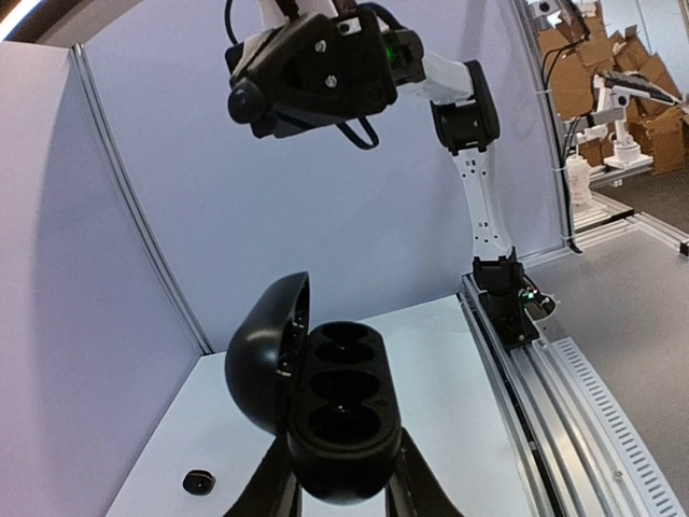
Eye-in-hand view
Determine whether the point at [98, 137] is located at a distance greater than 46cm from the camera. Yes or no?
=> Yes.
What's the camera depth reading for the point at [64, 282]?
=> 58.7cm.
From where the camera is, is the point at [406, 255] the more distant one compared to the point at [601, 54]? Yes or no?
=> No.
